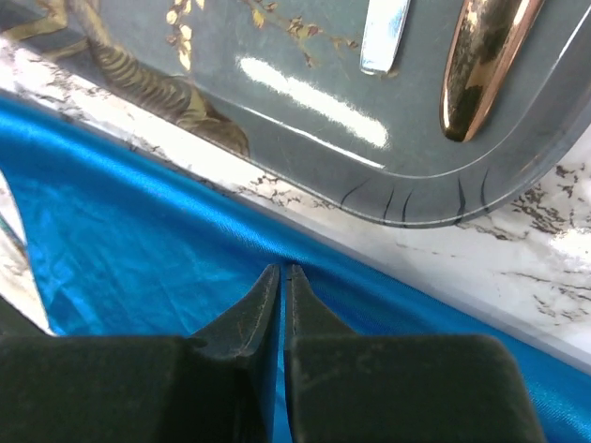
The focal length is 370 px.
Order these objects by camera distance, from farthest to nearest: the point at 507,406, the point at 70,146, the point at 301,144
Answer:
the point at 70,146 → the point at 301,144 → the point at 507,406

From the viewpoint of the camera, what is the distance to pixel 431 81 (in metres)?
0.107

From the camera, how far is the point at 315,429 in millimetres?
29

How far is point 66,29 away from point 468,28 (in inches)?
7.04

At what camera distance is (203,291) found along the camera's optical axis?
0.698 ft

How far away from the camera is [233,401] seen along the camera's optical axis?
5.3cm

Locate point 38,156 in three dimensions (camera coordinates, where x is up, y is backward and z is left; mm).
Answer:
(39, -224, 156)

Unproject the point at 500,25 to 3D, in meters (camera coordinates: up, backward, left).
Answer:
(0.049, -0.090, -0.051)

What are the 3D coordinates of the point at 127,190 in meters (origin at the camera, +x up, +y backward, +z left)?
(0.016, -0.195, 0.089)

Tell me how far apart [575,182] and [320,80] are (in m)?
0.083

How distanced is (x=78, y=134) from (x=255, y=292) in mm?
151

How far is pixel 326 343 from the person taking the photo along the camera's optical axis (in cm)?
3.4

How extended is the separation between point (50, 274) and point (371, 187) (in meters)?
0.302

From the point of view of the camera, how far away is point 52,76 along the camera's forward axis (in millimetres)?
204

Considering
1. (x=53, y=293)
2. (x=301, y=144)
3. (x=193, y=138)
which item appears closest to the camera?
(x=301, y=144)

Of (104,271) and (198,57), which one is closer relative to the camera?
(198,57)

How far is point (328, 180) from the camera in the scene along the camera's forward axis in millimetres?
126

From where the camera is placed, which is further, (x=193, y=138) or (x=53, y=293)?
(x=53, y=293)

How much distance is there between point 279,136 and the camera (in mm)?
137

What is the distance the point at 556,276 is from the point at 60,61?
214 millimetres

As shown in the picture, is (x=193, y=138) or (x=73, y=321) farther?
(x=73, y=321)

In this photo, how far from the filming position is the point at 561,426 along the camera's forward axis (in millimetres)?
120

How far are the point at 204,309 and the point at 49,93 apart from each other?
0.505ft
